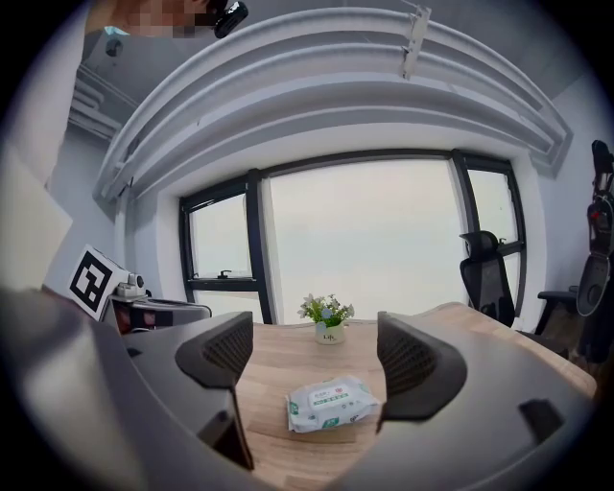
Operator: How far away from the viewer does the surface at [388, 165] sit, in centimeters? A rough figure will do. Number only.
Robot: 95
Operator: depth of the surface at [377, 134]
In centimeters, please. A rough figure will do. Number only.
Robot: 73
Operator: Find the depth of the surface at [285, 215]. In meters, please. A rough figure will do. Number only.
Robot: 1.08
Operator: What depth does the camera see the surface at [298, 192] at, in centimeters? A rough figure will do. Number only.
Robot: 106
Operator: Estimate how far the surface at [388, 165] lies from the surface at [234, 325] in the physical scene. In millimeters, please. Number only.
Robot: 1268
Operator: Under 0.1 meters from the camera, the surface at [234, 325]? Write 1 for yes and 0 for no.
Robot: 1
